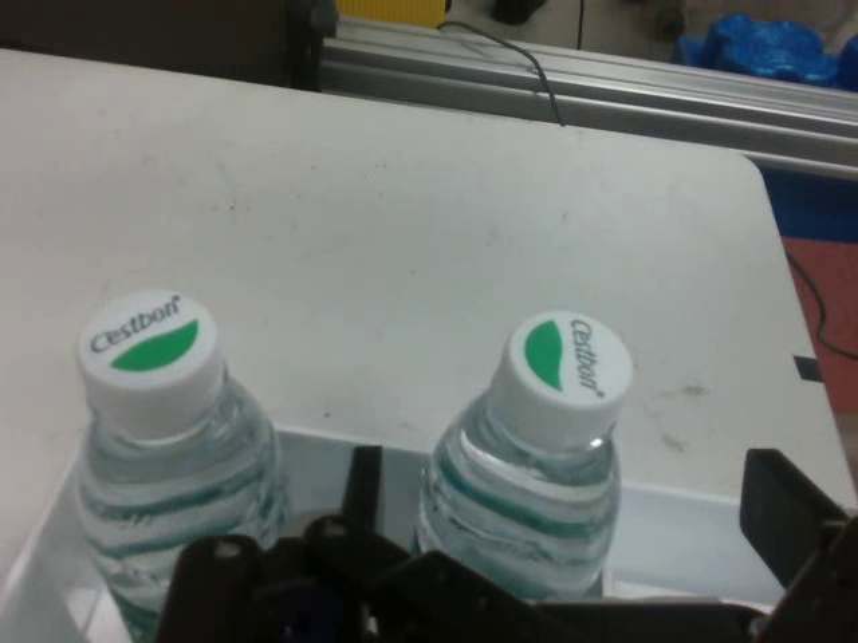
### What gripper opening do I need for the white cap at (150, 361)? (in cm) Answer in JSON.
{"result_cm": 2.9}

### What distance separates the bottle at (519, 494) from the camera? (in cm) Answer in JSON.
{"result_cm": 21.5}

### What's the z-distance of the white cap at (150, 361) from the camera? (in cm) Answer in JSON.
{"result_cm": 17.9}

